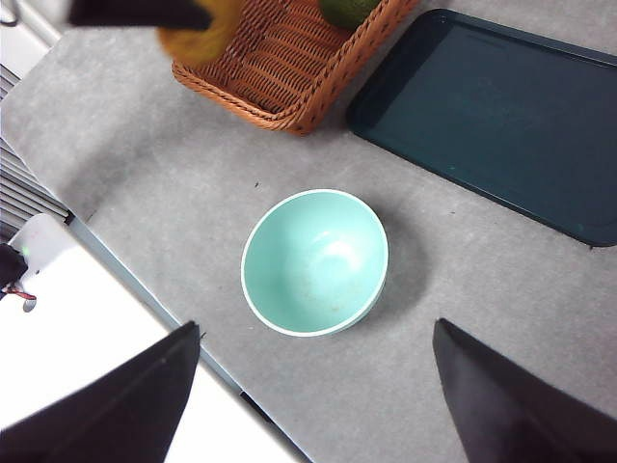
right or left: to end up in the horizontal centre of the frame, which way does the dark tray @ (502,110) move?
Left.
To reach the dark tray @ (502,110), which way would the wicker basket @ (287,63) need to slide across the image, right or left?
Right.
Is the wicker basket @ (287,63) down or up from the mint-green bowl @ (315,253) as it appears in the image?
Up.
